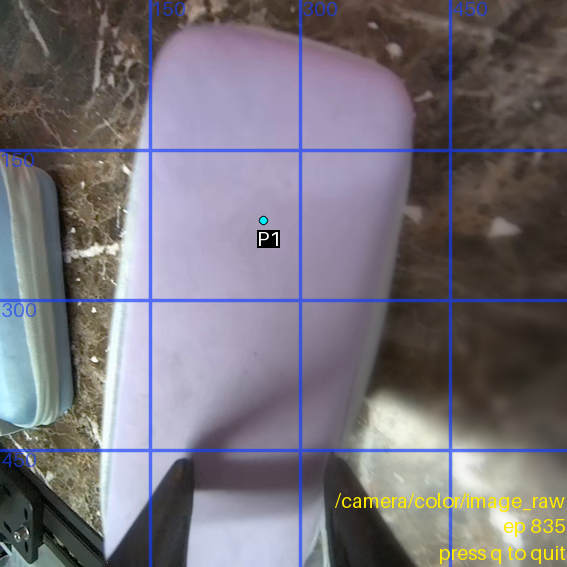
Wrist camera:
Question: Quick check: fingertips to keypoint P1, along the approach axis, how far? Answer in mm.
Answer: 20

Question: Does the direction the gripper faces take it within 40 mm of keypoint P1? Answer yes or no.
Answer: No.

